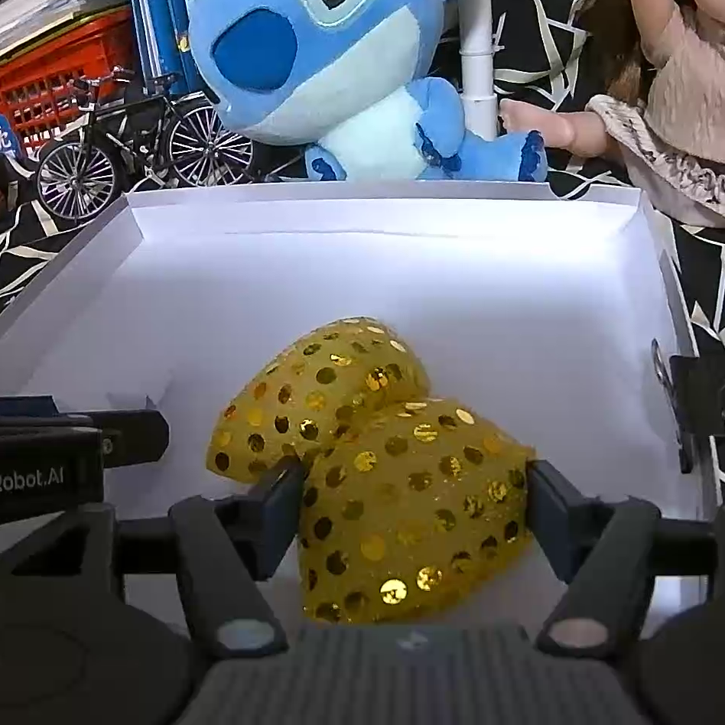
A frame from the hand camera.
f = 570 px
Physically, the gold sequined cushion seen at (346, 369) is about 3.1 in in length.
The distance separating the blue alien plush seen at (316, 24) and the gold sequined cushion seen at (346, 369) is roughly 6.5 in.
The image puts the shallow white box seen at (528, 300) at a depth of 9.8 in.
